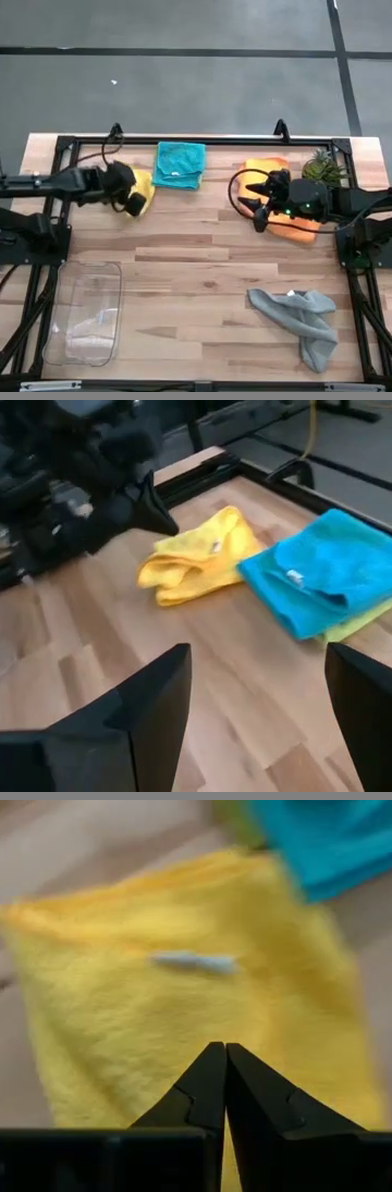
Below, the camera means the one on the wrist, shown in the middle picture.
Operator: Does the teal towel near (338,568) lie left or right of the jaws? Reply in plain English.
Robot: The lateral correction needed for the teal towel near (338,568) is to the right.
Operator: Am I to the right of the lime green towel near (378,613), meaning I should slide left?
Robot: No.
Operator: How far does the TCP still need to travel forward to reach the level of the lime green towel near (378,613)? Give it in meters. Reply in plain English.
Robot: The gripper's remaining advance to be level with the lime green towel near (378,613) is 0.248 m.
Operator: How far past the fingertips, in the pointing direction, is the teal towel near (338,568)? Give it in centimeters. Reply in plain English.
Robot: The fingertips would draw even with the teal towel near (338,568) after a forward move of 28.1 cm.
